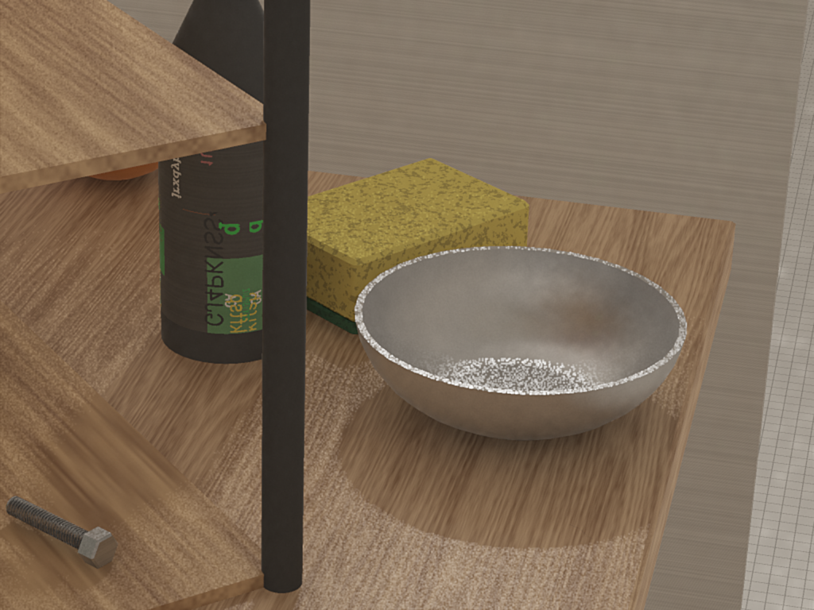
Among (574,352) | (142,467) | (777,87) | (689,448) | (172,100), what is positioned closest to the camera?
(172,100)

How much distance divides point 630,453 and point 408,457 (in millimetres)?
93

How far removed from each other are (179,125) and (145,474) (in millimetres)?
197

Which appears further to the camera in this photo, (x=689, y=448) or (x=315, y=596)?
(x=689, y=448)

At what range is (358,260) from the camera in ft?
3.506

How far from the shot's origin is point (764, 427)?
2926 millimetres

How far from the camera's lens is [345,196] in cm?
113.1

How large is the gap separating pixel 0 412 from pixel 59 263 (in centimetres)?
15.9

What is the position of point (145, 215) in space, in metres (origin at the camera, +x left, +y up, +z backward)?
(0.131, 0.045, -1.195)

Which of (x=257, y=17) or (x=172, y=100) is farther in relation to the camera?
(x=257, y=17)

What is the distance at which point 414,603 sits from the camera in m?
0.888

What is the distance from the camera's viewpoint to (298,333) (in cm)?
84.6

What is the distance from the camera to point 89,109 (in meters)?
0.819

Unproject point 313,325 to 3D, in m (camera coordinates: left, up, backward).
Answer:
(0.043, -0.009, -1.092)

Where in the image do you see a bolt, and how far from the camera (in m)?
(87, 542), 0.888 m

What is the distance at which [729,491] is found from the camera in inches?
64.64

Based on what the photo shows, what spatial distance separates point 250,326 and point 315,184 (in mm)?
202

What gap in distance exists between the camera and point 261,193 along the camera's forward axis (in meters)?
1.024
